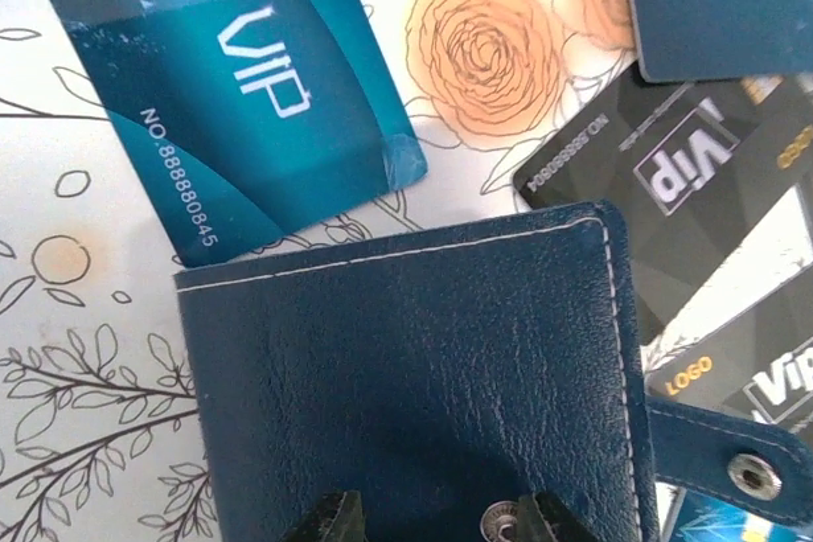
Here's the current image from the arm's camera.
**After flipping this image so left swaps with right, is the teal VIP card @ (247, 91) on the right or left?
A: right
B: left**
A

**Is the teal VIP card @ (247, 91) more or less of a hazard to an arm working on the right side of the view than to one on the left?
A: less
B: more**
A

